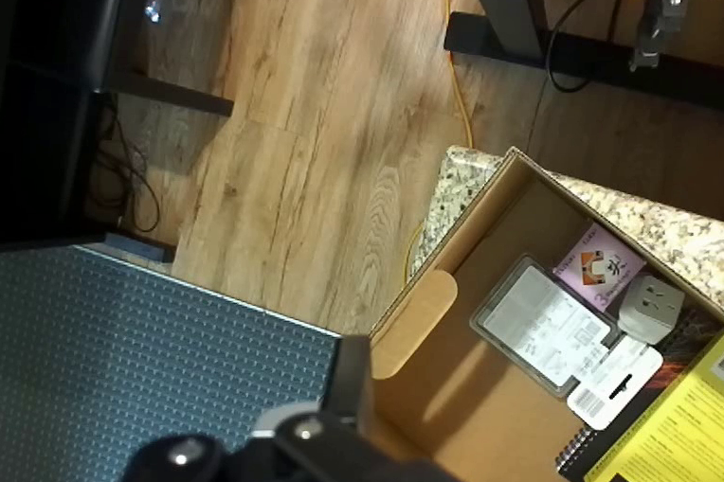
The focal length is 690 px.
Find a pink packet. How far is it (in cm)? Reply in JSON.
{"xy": [598, 265], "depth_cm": 64.3}
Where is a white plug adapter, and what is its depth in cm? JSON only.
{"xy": [651, 308], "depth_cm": 65.2}
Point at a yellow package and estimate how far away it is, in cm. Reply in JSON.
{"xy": [691, 438], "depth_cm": 67.0}
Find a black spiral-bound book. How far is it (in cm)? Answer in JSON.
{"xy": [620, 429], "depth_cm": 69.9}
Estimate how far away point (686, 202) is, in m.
1.501
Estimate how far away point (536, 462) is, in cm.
73.8
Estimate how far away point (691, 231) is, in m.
0.689
